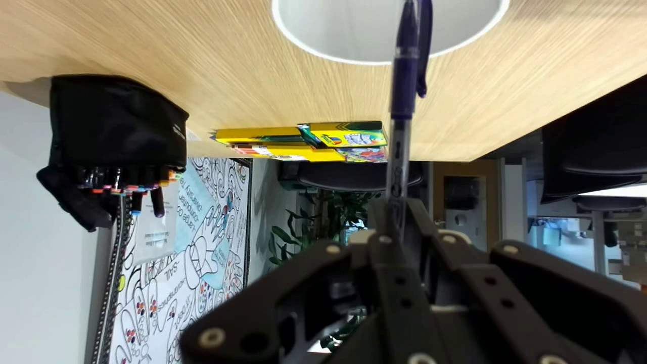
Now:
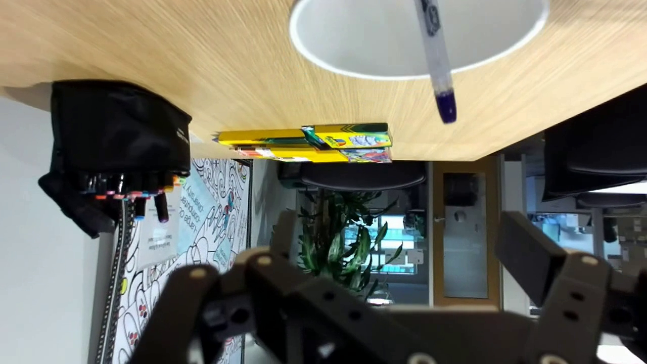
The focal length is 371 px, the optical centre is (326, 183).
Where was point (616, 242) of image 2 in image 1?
[617, 247]
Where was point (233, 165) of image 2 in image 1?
[232, 165]
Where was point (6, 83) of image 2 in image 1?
[7, 78]
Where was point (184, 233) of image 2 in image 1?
[182, 232]
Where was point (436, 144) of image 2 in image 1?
[431, 143]
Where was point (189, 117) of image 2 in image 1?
[186, 114]
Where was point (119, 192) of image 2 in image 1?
[116, 186]
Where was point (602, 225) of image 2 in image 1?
[602, 229]
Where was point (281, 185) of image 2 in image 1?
[281, 187]
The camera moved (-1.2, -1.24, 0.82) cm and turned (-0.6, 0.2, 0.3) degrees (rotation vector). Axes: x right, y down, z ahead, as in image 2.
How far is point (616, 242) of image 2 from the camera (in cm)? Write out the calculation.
In image 1: (617, 247)
Lens distortion: small
Without the rotation = (617, 247) rotated by (0.6, -0.2, -0.3) degrees = (615, 241)
Disparity in x = 615 − 616 = -1 px, too small to triangulate
Depth ≈ 466.5 cm
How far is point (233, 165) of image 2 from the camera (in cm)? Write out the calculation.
In image 1: (232, 165)
Lens distortion: small
Without the rotation = (232, 165) rotated by (0.6, -0.2, -0.3) degrees = (230, 162)
Disparity in x = 230 − 233 = -3 px, too small to triangulate
Depth ≈ 176.9 cm
